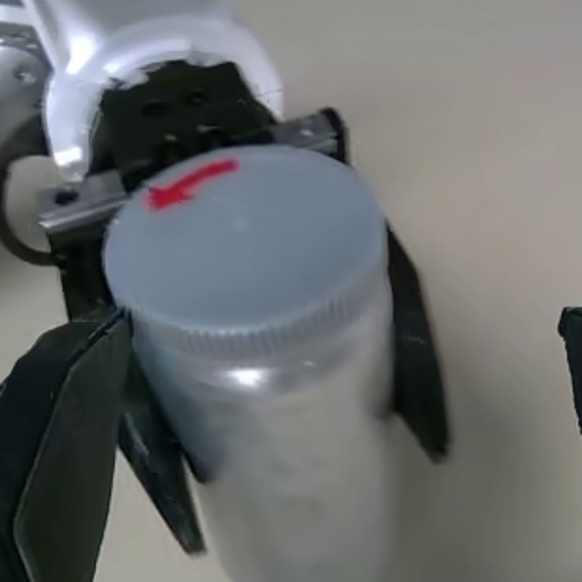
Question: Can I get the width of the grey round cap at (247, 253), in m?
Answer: 0.050

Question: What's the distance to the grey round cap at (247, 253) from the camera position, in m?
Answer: 0.128

